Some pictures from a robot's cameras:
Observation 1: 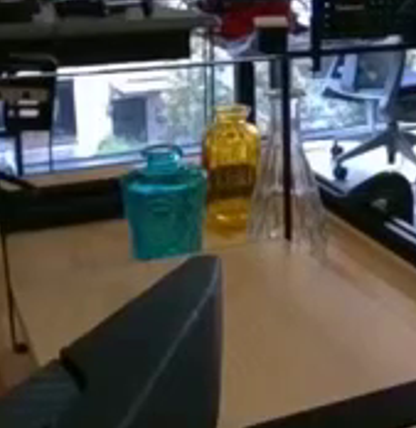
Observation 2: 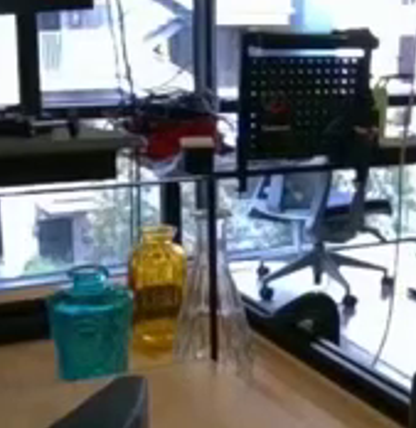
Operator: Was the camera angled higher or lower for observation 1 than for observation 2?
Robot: lower
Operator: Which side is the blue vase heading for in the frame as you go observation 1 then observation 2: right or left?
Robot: left
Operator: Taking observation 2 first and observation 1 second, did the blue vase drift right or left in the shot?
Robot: right
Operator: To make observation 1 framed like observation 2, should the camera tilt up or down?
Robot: up
